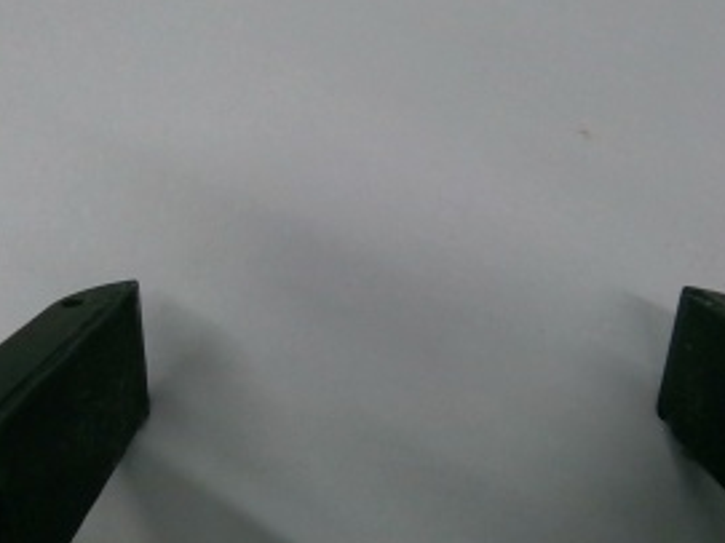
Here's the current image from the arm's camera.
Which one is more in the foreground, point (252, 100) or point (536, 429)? Point (536, 429).
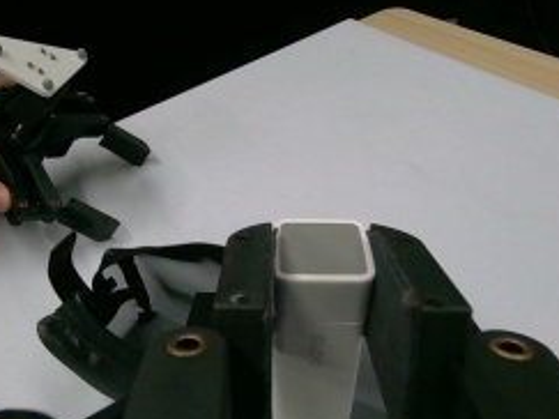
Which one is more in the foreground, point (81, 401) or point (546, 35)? Point (81, 401).
